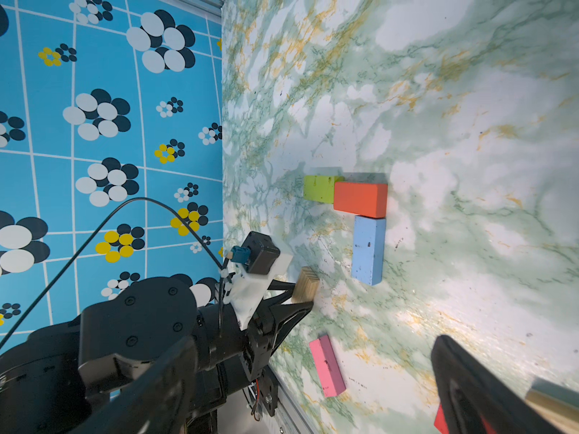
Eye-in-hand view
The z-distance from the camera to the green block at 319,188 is 27.2cm.
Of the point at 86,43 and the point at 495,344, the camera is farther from the point at 86,43.
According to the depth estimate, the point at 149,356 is 17.7cm from the camera.
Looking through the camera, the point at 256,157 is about 45.0cm away.
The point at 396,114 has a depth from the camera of 20.4cm.
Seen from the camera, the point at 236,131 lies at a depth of 53.4cm.
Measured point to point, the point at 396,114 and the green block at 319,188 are 10.4cm apart.
